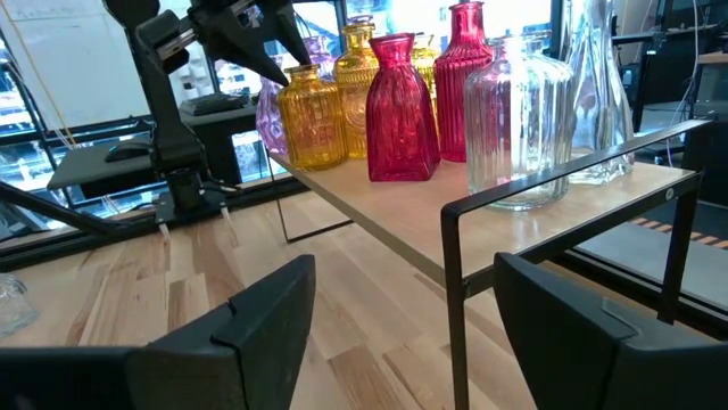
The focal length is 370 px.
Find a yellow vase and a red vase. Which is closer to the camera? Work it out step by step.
Yellow vase: at (309, 103), depth: about 34.4 cm
Red vase: at (403, 157), depth: about 29.5 cm
Comparison: 29.5 < 34.4
Closer to the camera: red vase
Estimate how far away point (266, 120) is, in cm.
44.2
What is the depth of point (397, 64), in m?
0.282
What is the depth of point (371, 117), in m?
0.294
